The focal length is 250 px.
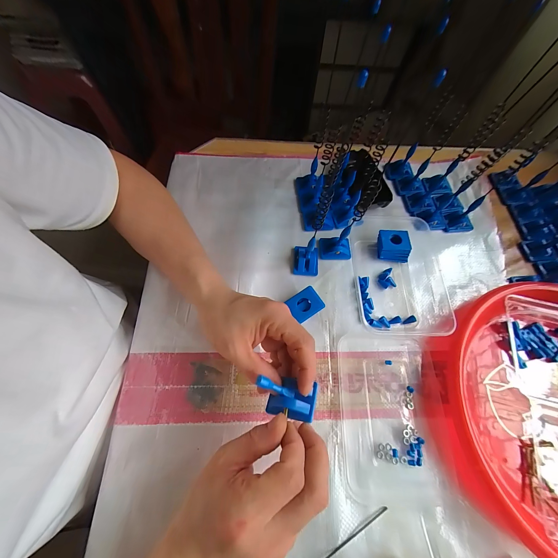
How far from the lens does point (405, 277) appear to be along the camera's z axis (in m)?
0.36

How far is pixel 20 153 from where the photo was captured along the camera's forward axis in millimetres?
204

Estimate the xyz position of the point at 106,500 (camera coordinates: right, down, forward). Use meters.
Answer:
(-0.171, 0.220, 0.244)

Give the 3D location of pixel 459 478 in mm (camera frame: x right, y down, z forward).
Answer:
(194, 214, 264)

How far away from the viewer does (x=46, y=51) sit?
96.2 centimetres

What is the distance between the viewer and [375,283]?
0.35 metres

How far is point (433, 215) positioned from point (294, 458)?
0.38 meters

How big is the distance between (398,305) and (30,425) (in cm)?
38.8

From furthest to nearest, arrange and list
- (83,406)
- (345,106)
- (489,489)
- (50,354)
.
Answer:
(345,106)
(489,489)
(83,406)
(50,354)

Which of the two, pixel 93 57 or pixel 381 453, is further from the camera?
pixel 93 57

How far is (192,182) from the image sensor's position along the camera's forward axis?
0.41m

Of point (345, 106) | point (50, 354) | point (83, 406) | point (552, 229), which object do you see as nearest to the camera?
point (50, 354)

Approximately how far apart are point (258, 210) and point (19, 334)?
29.7 centimetres

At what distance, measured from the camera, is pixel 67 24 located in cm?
81.8

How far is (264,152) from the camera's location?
442mm

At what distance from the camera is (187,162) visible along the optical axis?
417mm

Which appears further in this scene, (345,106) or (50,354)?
(345,106)

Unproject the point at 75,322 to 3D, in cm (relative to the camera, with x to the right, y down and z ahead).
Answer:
(-18.3, 3.9, 22.1)

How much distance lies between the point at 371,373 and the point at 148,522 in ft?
0.88

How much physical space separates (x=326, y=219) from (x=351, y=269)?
8.5 centimetres

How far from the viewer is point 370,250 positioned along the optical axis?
37.5 centimetres

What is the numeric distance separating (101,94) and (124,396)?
135.6 centimetres

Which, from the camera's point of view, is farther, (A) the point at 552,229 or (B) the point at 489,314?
(A) the point at 552,229
